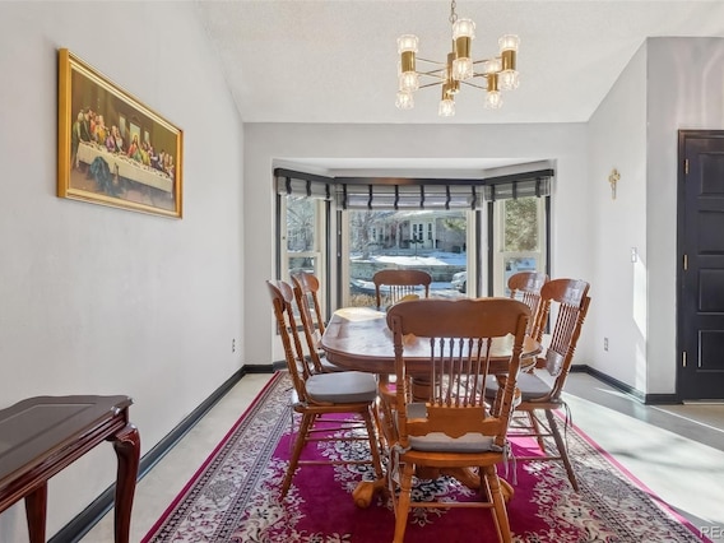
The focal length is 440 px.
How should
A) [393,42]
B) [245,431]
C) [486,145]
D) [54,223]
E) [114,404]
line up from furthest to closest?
[486,145] > [393,42] > [245,431] > [54,223] > [114,404]

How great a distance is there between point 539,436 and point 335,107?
322 cm

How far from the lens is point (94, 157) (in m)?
1.97

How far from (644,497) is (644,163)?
8.13ft

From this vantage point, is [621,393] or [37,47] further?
[621,393]

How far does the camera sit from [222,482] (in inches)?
87.9

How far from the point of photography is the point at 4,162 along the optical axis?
149cm

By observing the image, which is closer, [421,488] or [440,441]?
[440,441]

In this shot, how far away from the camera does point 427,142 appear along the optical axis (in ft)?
13.9

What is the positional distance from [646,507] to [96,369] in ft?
8.40

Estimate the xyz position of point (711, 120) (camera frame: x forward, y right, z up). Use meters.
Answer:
(3.30, 2.72, 1.17)

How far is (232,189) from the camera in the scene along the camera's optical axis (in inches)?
156

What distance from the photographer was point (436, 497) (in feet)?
6.71

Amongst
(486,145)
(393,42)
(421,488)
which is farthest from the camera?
(486,145)

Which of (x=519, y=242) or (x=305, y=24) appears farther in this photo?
(x=519, y=242)

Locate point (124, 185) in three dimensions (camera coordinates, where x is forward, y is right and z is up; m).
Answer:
(2.21, -1.19, 0.43)

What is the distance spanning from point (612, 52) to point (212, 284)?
3.69 meters

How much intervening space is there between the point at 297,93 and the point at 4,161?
9.11 feet

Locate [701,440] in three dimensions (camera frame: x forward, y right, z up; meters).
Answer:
(2.66, 2.12, -1.05)

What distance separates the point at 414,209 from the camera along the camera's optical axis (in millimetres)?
4921

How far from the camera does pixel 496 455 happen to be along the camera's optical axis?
157 cm

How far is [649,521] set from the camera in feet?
6.05

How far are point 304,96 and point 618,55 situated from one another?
2.64 metres
